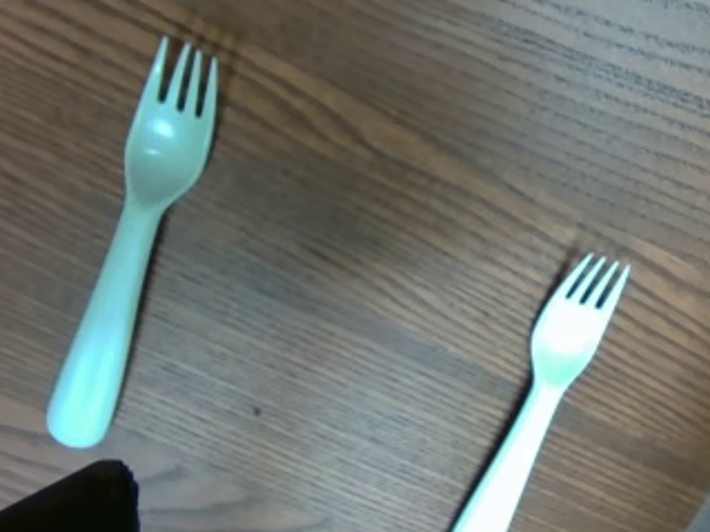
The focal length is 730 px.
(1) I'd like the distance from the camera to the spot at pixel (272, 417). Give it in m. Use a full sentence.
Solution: The camera sees the spot at pixel (272, 417) at a depth of 0.292 meters.
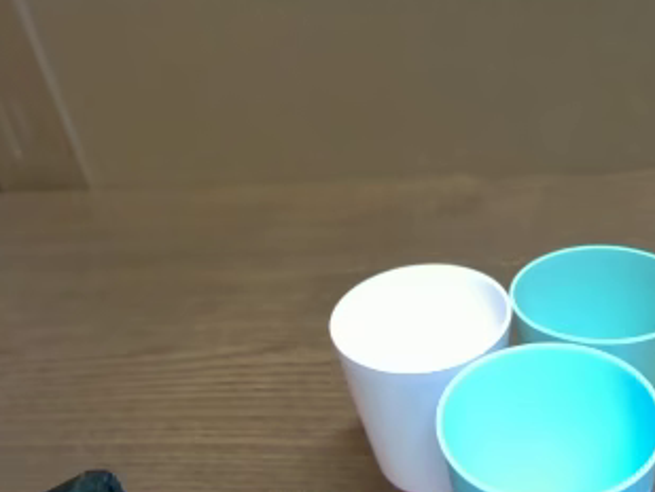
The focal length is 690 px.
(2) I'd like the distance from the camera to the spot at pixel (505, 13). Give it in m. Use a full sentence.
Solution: The camera sees the spot at pixel (505, 13) at a depth of 0.535 meters.
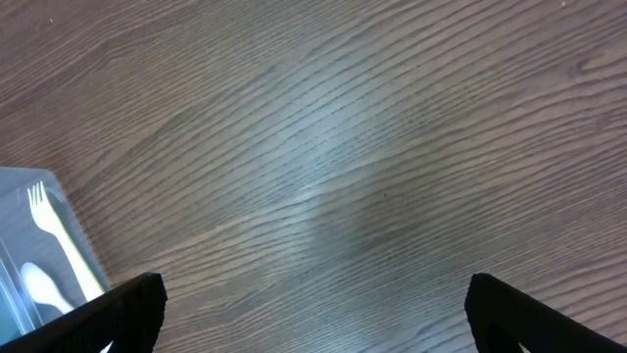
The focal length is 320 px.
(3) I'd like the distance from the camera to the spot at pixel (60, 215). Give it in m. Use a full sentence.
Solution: The camera sees the spot at pixel (60, 215) at a depth of 0.332 meters.
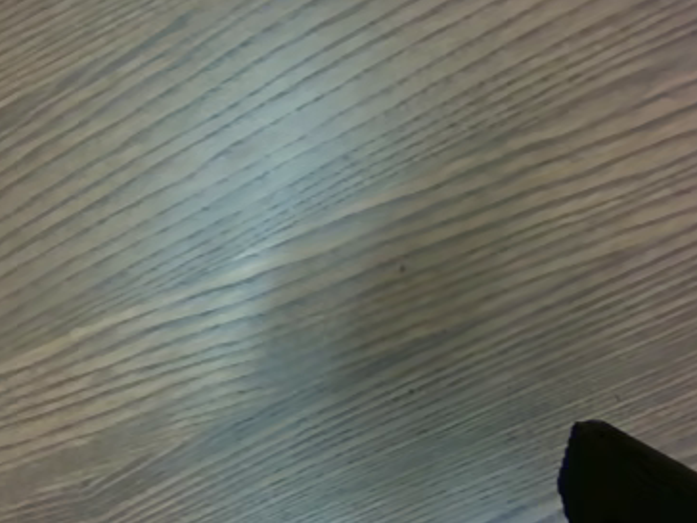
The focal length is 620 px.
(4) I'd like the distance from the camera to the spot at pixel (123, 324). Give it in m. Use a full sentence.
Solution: The camera sees the spot at pixel (123, 324) at a depth of 0.304 meters.
